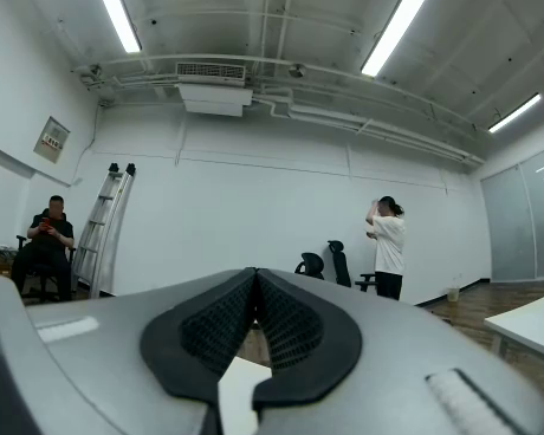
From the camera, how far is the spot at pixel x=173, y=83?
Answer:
6.85 m
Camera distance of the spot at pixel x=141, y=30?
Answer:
4.23 m
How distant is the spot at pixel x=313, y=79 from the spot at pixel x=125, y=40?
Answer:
9.05 m
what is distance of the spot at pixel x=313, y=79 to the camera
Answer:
7.91 m
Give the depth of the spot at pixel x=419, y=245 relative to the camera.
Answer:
9.24 m
